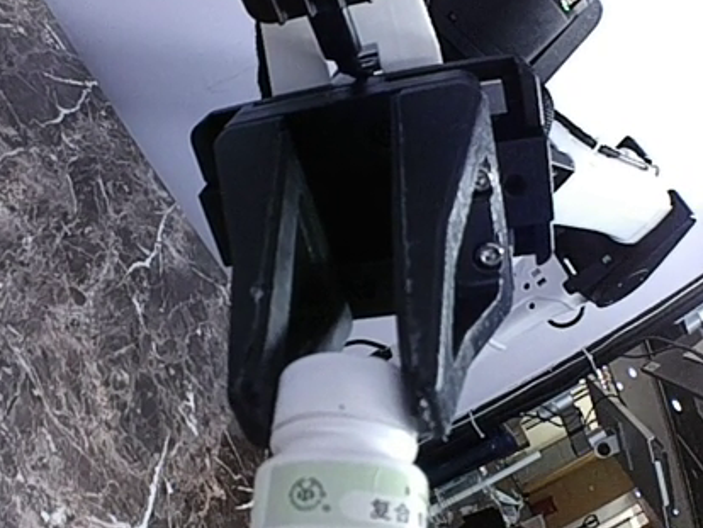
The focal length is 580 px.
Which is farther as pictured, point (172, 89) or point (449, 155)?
point (172, 89)

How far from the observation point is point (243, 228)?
0.400ft

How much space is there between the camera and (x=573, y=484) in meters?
4.271

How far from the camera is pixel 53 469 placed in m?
0.287

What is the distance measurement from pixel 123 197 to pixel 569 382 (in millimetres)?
684

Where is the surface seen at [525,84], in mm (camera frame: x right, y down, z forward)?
(48, -49, 150)

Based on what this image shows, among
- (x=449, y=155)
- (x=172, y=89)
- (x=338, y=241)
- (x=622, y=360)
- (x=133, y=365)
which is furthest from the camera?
(x=622, y=360)

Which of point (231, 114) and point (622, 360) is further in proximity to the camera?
point (622, 360)

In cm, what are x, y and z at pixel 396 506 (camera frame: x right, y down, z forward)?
(0.7, 3.7, 8.4)

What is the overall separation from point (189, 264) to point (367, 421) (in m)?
0.552

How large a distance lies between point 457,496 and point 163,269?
0.660 m

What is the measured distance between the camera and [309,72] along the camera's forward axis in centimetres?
16.4

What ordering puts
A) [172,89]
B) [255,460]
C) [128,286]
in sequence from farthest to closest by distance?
[172,89] > [255,460] > [128,286]

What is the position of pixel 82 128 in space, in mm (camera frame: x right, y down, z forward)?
(-269, -136, 531)

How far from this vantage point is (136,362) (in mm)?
426

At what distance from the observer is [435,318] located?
0.322ft

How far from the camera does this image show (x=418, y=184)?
0.382ft

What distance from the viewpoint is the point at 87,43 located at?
25.88 inches

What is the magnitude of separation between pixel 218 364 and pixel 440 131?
475 millimetres

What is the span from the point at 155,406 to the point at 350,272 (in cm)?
31.0

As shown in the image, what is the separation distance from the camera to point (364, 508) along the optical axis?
3.19 inches

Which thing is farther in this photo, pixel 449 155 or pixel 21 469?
pixel 21 469
